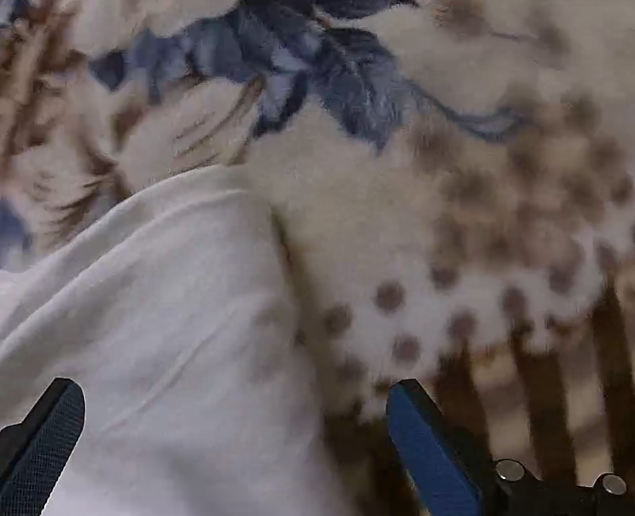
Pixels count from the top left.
Input: What's the additional depth of the spot at x=204, y=41 compared with the spot at x=569, y=237, in millimeters? Reply in plain English.
Output: Just about 40 mm.
Input: Along the viewing direction, how far away is the spot at x=379, y=163, in millimeters? Reply in plain English.
Output: The spot at x=379, y=163 sits about 159 mm away.
Input: The spot at x=465, y=292 nearer to the lens than the spot at x=216, y=76? Return a boolean.
Output: True
Input: How long would a straight line from the spot at x=204, y=41 to the spot at x=465, y=292 be, in millimeters? Reply in plain English.
Output: It comes to 165 mm.
Input: The spot at x=397, y=66 — depth, in millimeters? Reply in plain English.
Output: Its depth is about 158 mm.
Input: How far is the spot at x=216, y=116 located from the spot at x=216, y=76, in millimeters? Reply in plain English.
Output: Best guess: 21 mm.
Input: How far is the spot at x=397, y=66 located from the spot at x=379, y=163, in millimeters? Reply in plain English.
Output: Straight line: 43 mm.
